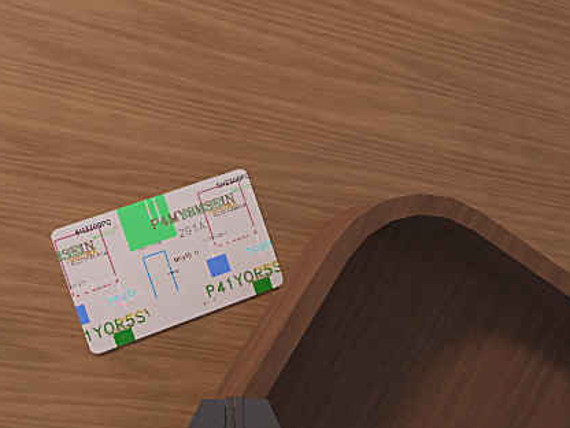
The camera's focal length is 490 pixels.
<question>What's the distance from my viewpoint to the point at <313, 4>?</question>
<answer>~22.8 cm</answer>
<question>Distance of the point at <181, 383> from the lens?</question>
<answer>~20.5 cm</answer>
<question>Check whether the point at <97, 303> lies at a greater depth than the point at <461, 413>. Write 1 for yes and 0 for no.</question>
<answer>0</answer>
